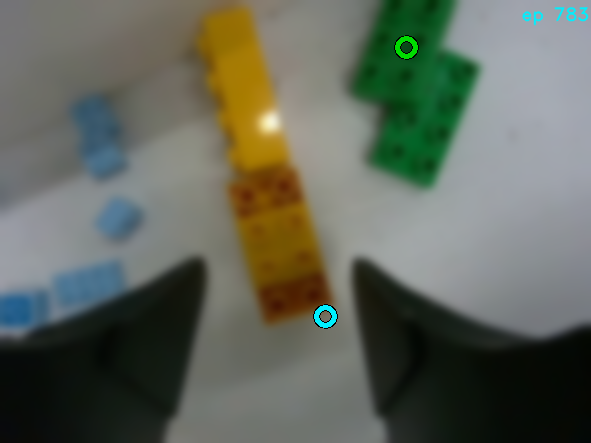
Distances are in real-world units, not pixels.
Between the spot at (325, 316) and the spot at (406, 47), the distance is 12.7 centimeters.
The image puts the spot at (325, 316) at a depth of 17.6 centimeters.
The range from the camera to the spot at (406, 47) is 15.5 centimeters.
